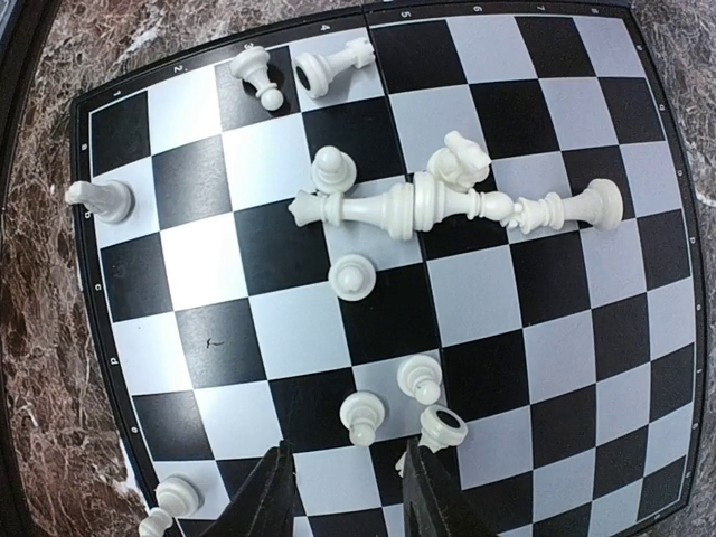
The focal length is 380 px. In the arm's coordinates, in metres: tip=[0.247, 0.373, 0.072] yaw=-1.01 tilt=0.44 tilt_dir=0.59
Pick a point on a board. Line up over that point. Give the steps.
Board: at (565, 336)
Going straight down, the gripper lands at: (350, 414)
Error right in the image ≈ 0.083 m
Error up in the image ≈ 0.026 m
Image right, in the arm's axes = (cos(yaw), sin(yaw)) = (cos(-1.01), sin(-1.01)) = (0.532, -0.847)
Image up, in the arm's axes = (-sin(yaw), cos(yaw)) = (0.847, 0.532)
Move = error right * image right + error up * image up = 0.083 * (0.532, -0.847) + 0.026 * (0.847, 0.532) = (0.066, -0.056) m
Goal = tip + move = (0.247, 0.373) + (0.066, -0.056) = (0.313, 0.317) m
Distance to move = sqrt(0.066^2 + (-0.056)^2) = 0.087 m
Lined up before the move (within 0.02 m)? 0.087 >= 0.02, so no
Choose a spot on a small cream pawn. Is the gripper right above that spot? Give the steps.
Small cream pawn: at (333, 172)
Going straight down, the gripper lands at: (350, 414)
Error right in the image ≈ -0.006 m
Error up in the image ≈ 0.081 m
Image right, in the arm's axes = (cos(yaw), sin(yaw)) = (cos(-1.01), sin(-1.01)) = (0.532, -0.847)
Image up, in the arm's axes = (-sin(yaw), cos(yaw)) = (0.847, 0.532)
Move = error right * image right + error up * image up = -0.006 * (0.532, -0.847) + 0.081 * (0.847, 0.532) = (0.065, 0.048) m
Goal = tip + move = (0.247, 0.373) + (0.065, 0.048) = (0.312, 0.421) m
Distance to move = sqrt(0.065^2 + 0.048^2) = 0.081 m
Lined up (within 0.02 m)? 0.081 >= 0.02, so no
